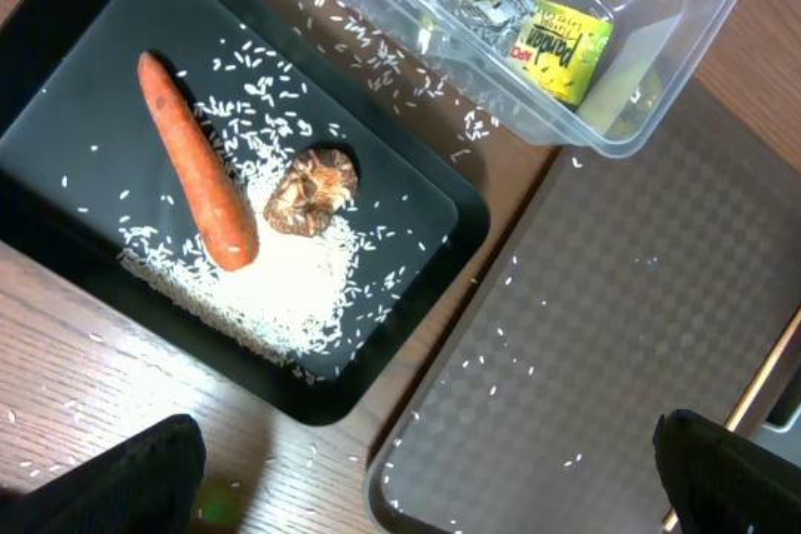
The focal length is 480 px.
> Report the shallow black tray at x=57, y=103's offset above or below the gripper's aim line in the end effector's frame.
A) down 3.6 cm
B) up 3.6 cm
B
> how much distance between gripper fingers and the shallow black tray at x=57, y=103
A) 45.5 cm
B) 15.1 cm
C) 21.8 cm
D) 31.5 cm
D
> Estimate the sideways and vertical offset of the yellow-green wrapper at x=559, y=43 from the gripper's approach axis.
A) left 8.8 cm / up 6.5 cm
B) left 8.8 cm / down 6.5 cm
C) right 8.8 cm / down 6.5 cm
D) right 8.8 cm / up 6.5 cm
D
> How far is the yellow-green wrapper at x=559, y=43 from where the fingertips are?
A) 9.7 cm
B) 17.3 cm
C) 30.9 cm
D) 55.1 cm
C
